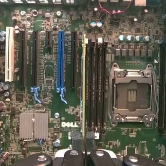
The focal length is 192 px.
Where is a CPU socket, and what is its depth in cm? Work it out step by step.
Pixel: (132, 94)
Edges: (131, 121), (132, 69)
Apparent span = √((132 - 131)² + (121 - 69)²) = 52 px
Real span ≈ 8.4 cm
Distance from the camera = focal length × real span / apparent span = 192 × 8.4 / 52 = 31.0 cm
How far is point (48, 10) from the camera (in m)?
0.312
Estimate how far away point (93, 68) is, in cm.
31.0
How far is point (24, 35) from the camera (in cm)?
30.4
